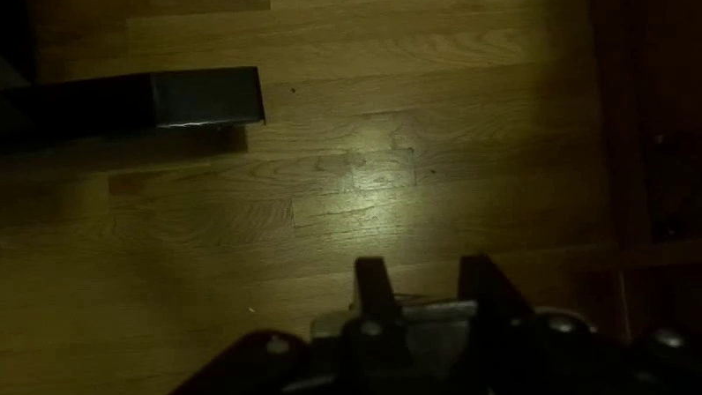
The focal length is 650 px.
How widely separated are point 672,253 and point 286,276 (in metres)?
0.493

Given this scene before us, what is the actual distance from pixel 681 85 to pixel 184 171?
0.676 m

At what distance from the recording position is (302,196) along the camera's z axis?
3.103ft

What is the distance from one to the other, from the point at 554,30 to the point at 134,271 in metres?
0.732

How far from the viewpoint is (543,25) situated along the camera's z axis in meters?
1.032

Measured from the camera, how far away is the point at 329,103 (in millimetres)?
968

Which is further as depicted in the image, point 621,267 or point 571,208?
point 571,208

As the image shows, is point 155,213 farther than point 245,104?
Yes

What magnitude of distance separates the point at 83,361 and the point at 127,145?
31.2 centimetres

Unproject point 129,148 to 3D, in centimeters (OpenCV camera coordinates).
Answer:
(-32.0, -7.1, 91.9)

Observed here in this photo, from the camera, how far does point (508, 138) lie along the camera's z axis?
100.2cm

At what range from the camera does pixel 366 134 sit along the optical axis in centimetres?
97.1

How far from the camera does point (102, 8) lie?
938mm

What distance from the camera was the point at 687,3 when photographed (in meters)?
0.844

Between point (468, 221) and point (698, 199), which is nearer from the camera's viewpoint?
point (698, 199)

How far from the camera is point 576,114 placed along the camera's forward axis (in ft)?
3.352

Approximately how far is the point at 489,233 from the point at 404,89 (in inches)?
9.89

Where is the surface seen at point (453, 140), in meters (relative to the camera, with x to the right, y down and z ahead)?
(0.154, -0.085, 0.989)

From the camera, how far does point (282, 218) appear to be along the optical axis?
938 millimetres

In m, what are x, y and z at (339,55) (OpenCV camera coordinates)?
(-0.018, -0.214, 0.980)

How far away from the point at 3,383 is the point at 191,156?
0.406 meters
